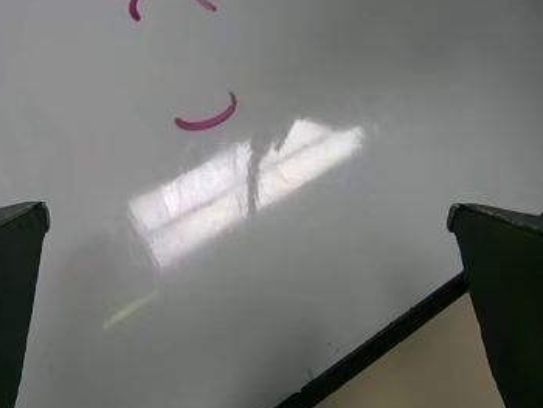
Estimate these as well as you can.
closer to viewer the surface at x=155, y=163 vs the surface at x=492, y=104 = surface at x=155, y=163
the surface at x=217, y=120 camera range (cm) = 15.8
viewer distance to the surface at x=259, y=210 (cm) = 15.5
